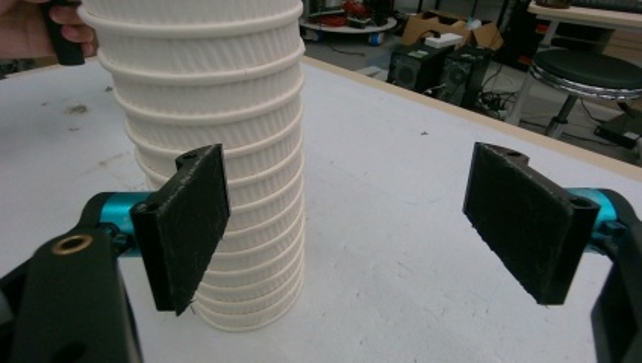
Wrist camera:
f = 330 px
How far into the scene is the spot at column 243, row 195, counting from the camera? No need to be exact. -> 14 centimeters from the camera.
Depth reading at the spot at column 589, row 83? No need to be exact. -> Approximately 91 centimeters.
In the actual world, the spot at column 285, row 32 is how far from the spot at column 243, row 195? No need to be exact. -> 7 centimeters
Estimate how far from the lens the spot at column 285, row 32 is. No need to be exact. -> Around 12 centimeters.
What's the depth to the spot at column 300, row 182? No need to be exact. -> 18 centimeters, roughly.
